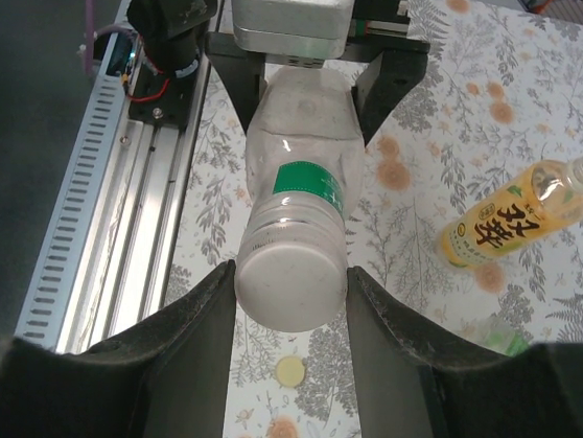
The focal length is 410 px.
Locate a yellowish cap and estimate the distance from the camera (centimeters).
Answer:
[292,369], 42.2 centimeters

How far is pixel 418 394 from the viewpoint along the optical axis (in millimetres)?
63

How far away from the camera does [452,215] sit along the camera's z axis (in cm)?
52.7

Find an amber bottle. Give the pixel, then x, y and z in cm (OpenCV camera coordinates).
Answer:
[509, 217], at (20.2, -0.1, 37.7)

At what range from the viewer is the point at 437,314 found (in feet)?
1.555

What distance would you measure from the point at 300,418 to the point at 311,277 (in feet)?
1.062

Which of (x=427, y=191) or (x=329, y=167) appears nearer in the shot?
(x=329, y=167)

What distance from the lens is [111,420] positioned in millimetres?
55

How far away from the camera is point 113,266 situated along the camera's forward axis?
43.4 cm

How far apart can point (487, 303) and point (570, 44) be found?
1.688 feet

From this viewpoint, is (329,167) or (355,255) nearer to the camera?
(329,167)

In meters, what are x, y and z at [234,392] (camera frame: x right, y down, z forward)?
(-0.057, 0.173, 0.408)

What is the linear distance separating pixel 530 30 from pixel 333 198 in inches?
28.36

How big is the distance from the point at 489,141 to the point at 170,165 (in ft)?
1.442

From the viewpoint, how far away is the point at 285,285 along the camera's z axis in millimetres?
142

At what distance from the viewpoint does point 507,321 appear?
486 mm

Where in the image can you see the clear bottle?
(305, 150)

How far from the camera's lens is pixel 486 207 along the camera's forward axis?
16.02 inches

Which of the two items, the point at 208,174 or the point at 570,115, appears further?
the point at 570,115

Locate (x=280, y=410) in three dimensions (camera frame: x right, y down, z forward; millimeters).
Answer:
(-11, 191, 409)

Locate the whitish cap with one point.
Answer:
(293, 289)
